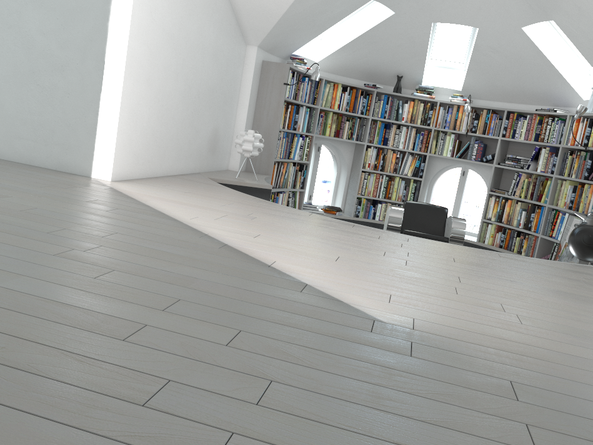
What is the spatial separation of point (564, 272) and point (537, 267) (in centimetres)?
17

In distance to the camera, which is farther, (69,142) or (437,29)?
(437,29)

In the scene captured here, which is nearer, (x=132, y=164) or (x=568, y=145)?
(x=132, y=164)

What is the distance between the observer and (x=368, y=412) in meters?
1.29

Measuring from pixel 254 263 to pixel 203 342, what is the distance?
953 mm

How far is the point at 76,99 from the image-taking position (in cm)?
410

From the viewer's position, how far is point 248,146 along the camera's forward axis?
5764 mm

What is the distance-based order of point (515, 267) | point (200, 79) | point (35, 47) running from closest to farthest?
point (515, 267), point (35, 47), point (200, 79)

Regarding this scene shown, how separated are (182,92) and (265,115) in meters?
1.88

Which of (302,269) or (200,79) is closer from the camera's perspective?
(302,269)

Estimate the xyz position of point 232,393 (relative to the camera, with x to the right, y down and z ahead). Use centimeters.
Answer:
(-14, 39, 127)

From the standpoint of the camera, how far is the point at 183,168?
5.36 m

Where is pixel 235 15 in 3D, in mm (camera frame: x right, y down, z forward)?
(-650, -2215, 5875)

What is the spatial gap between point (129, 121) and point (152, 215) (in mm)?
1378

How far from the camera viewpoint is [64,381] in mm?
1187

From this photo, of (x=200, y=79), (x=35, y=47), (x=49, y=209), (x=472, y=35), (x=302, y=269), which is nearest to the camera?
(x=302, y=269)

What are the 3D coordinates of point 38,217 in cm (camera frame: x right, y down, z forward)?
(-123, -3, 261)

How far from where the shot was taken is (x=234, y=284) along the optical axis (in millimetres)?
2095

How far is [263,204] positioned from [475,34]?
15.1ft

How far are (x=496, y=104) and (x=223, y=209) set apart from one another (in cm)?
564

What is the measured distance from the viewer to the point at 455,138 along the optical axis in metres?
8.01

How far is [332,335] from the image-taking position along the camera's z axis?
5.71ft

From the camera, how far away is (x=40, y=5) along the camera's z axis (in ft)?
13.3
